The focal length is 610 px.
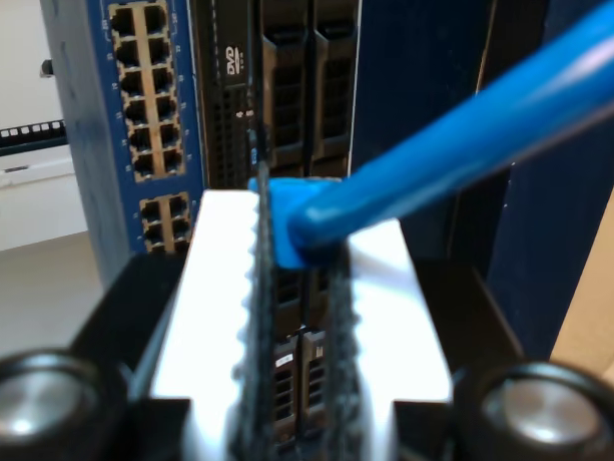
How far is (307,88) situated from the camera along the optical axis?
12.80 inches

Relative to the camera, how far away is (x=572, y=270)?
0.43 meters

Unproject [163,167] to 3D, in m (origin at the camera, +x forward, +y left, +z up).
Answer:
(0.326, 0.076, 0.033)

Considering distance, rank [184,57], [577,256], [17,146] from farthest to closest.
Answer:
[17,146]
[577,256]
[184,57]

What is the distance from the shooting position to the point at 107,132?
1.005ft

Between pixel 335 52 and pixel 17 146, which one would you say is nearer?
pixel 335 52

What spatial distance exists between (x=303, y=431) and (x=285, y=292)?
0.16m

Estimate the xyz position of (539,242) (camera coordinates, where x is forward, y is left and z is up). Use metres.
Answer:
(0.452, -0.172, -0.009)

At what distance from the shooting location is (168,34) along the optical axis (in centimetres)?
28.5

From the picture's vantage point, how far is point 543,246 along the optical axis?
449 mm

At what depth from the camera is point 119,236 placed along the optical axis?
0.36 meters

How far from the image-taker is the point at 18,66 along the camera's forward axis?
243.2 centimetres

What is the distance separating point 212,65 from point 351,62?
75 mm

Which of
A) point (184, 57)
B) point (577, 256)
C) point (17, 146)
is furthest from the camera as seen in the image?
point (17, 146)

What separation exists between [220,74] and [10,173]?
10.446 feet

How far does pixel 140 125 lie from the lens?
1.014ft

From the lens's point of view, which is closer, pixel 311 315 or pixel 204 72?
pixel 204 72

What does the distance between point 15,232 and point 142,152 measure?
9.481 ft

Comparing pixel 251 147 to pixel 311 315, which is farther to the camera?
pixel 311 315

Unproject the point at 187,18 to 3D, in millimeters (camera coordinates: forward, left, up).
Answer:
(283, 55, 97)

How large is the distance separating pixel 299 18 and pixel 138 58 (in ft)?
0.26

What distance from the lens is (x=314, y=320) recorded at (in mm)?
438

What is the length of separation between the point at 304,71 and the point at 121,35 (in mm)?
92
